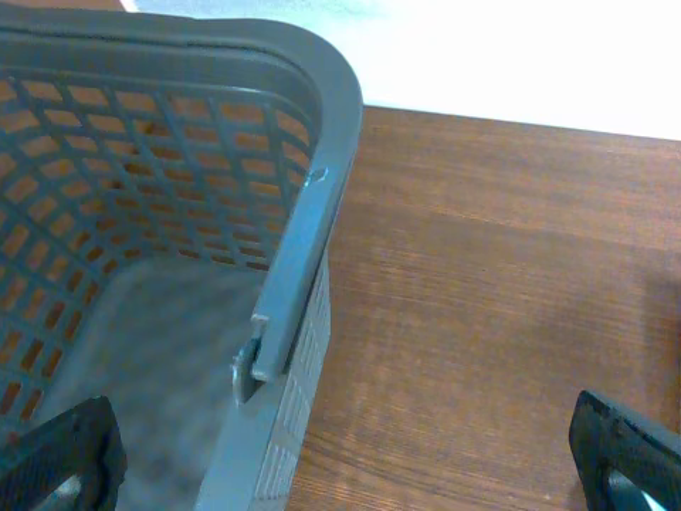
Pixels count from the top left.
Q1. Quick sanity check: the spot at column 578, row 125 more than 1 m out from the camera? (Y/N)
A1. N

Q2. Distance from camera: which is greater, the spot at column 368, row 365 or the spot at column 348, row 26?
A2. spot at column 348, row 26

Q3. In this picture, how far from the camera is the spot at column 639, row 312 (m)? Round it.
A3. 0.42

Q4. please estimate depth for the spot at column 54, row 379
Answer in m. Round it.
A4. 0.40

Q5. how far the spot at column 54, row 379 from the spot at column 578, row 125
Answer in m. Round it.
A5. 0.61

